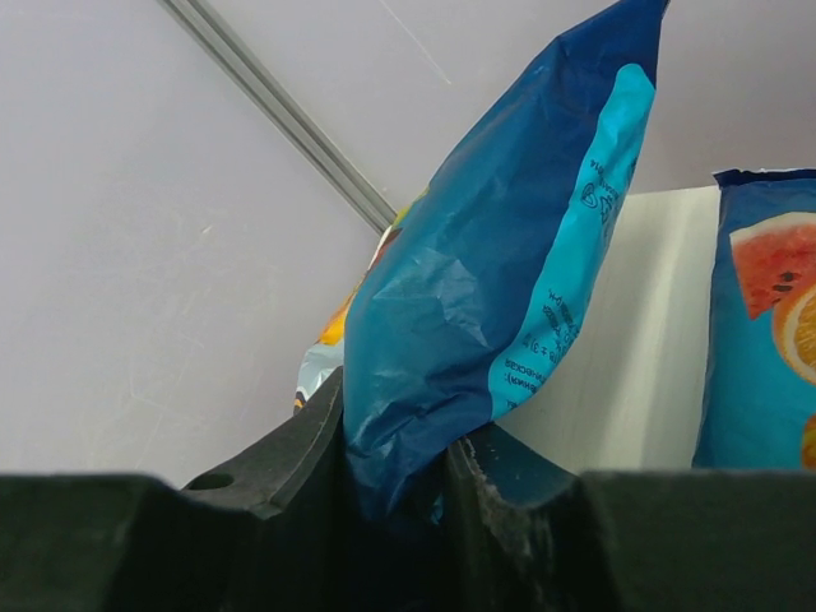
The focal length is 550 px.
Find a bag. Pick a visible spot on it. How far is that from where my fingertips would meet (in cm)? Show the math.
Where the fingertips would meet: pixel (391, 380), depth ≈ 14.9 cm
Bag: pixel (466, 318), depth ≈ 9.5 cm
Forward = object depth − fingertip depth = 9.5 − 14.9 = -5.4 cm
Right of the fingertips ≈ 1.3 cm
Down from the fingertips ≈ -1.7 cm
Total distance = √(forward² + right² + down²) = √((-5.4)² + 1.3² + (-1.7)²) = 5.8 cm
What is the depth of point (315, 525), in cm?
8.0
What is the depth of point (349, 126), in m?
0.712
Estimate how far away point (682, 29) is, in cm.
45.6
